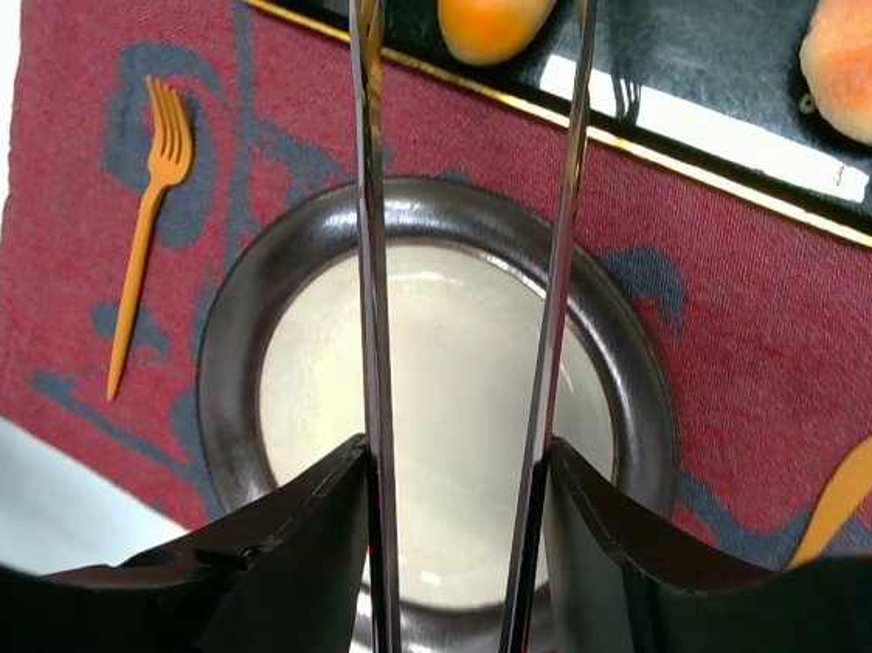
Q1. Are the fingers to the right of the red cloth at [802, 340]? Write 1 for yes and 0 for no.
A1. 0

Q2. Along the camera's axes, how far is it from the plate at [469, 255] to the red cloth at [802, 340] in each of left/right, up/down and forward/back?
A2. 127 mm to the right; 36 mm down; 19 mm back

